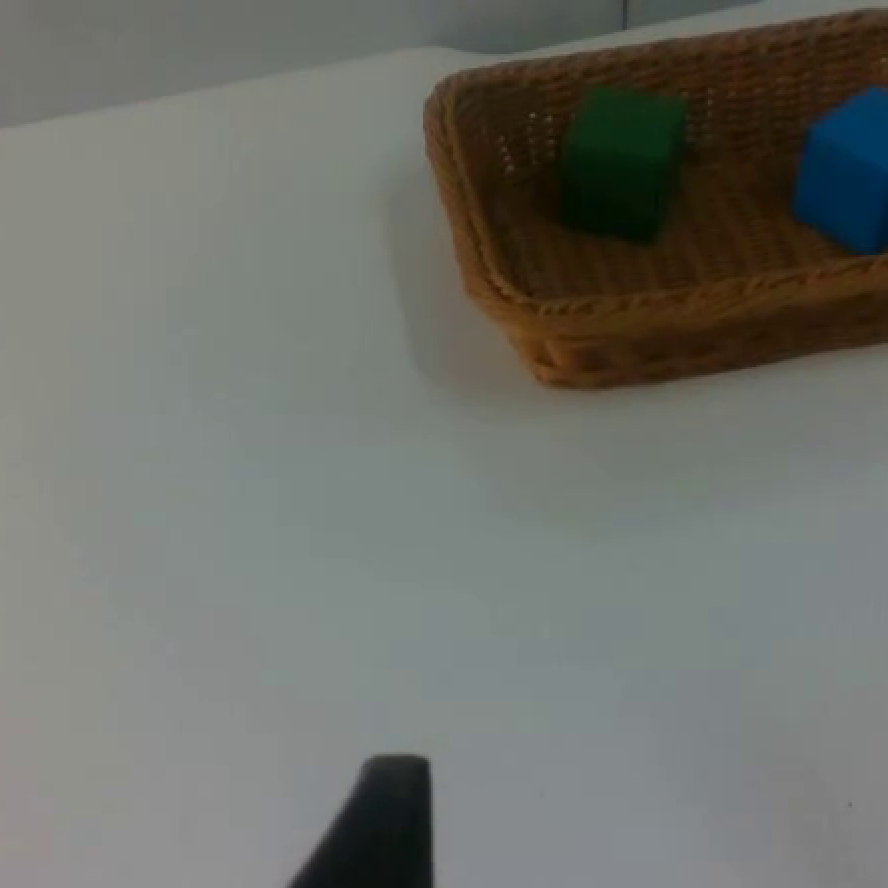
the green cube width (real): 2.4 inches.
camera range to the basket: 19.5 inches.
